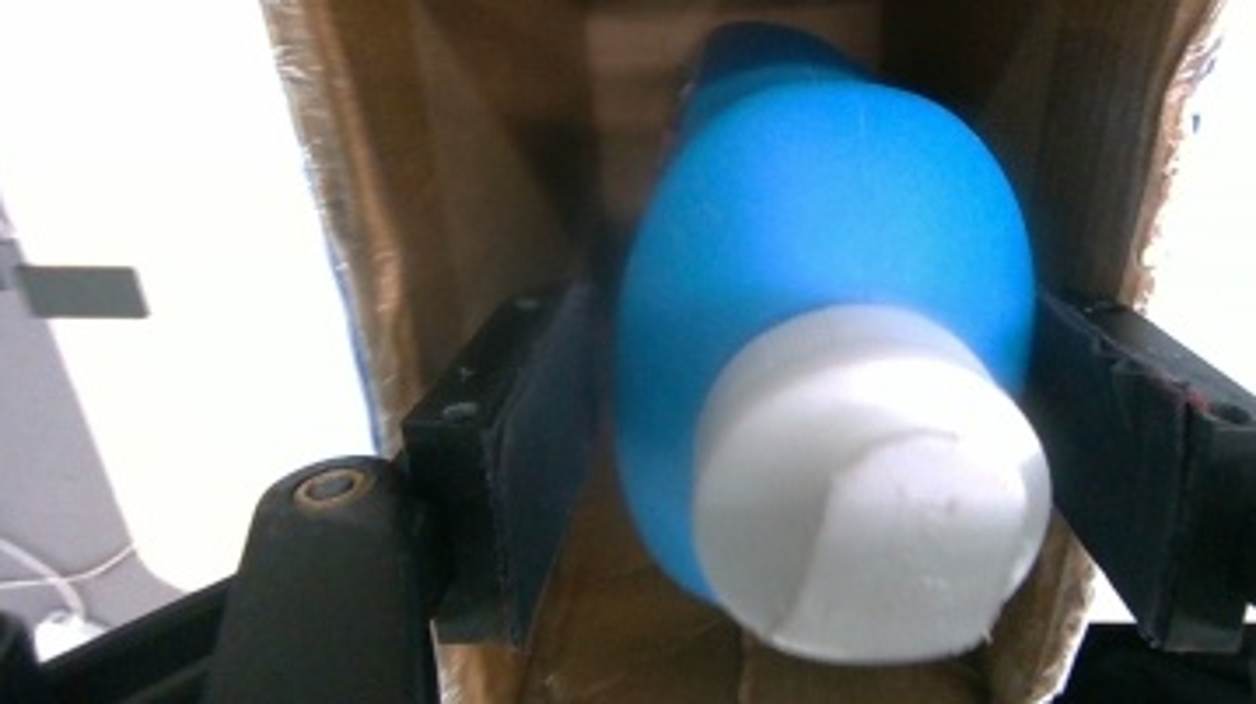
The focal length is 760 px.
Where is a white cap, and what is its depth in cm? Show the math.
Location: (872, 478)
Edge pixels: (871, 306), (871, 660)
Size in the image = 660 - 306 = 354 px
Real size ≈ 2.7 cm
Depth = focal length * real size / size in the image = 760 * 2.7 / 354 = 5.8 cm
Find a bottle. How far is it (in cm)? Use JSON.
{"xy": [830, 460], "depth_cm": 5.4}
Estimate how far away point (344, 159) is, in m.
0.085
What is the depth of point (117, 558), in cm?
111.1
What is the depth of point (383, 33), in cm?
9.4
